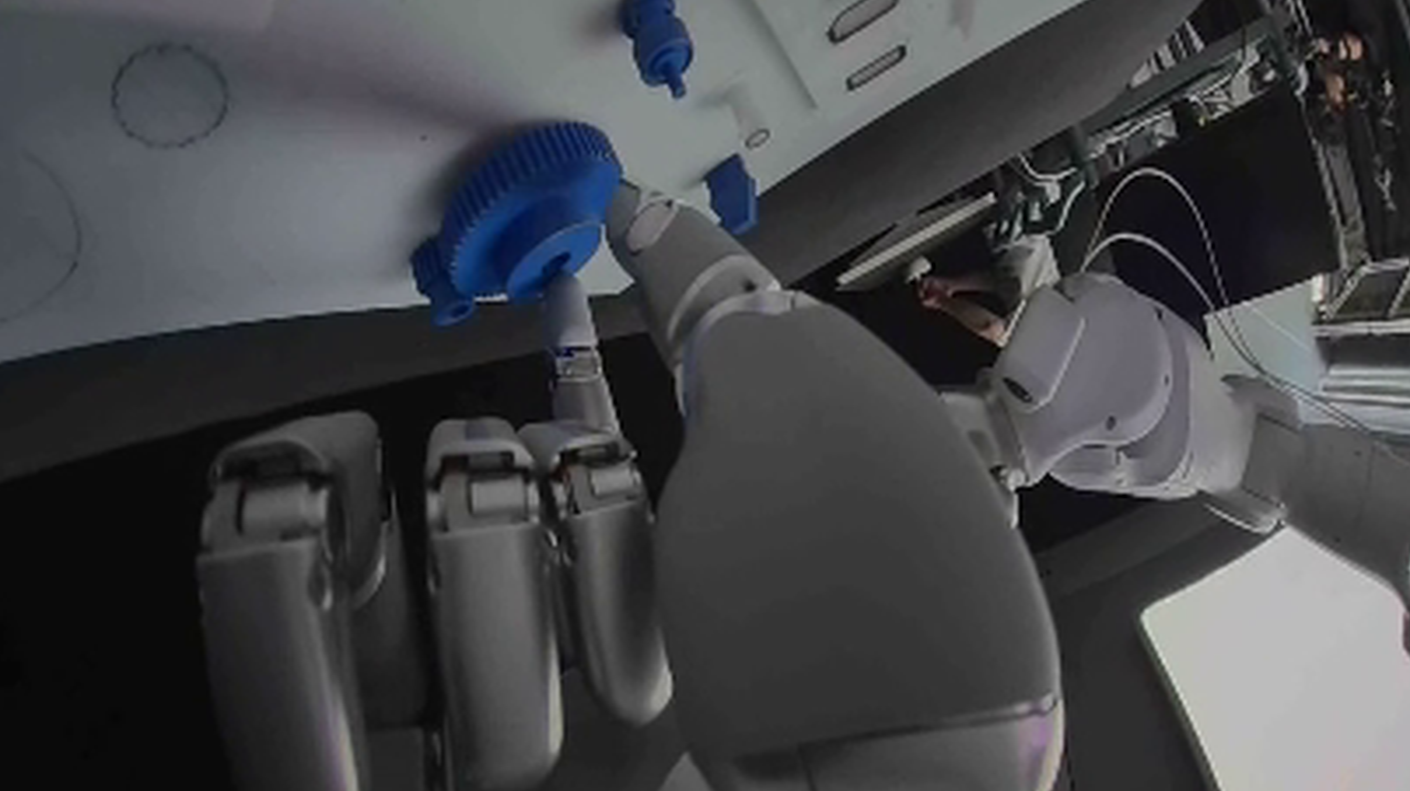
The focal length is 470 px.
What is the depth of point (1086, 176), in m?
0.689
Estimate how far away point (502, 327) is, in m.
0.260
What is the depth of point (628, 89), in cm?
12.0
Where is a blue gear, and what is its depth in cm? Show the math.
Pixel: (530, 215)
Edge pixels: (444, 267), (616, 158)
Span in pixels = sqrt((616 - 444)^2 + (267 - 158)^2) = 204 px
Physical span: about 5.6 cm
Depth = focal length * physical span / span in pixels = 470 * 5.6 / 204 = 12.9 cm
